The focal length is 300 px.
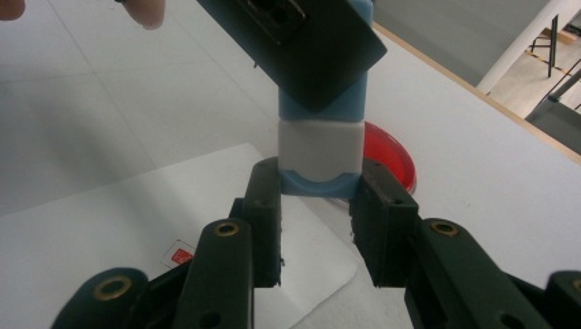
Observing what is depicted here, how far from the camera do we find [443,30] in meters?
1.488

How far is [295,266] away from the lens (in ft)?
0.485

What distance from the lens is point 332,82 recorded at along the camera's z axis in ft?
0.273

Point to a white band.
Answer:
(318, 147)

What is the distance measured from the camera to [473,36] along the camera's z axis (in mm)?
1408

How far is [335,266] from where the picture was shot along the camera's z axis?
15.4 cm

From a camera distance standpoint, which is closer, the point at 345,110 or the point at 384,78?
the point at 345,110

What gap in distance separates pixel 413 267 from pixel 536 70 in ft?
13.101

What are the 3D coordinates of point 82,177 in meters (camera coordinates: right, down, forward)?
(-0.103, 0.007, 0.147)

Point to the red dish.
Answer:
[391, 161]

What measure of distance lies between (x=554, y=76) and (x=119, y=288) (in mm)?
4030

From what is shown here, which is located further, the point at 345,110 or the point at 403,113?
the point at 403,113

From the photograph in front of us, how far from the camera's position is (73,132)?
16.4 cm

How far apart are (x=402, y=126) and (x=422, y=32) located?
5.132 feet

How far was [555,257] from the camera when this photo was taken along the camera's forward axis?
211mm

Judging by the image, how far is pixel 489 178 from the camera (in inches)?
10.05

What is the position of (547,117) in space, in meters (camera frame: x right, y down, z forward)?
(1.146, -0.208, 1.316)

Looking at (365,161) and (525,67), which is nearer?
(365,161)

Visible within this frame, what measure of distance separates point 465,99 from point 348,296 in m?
0.315
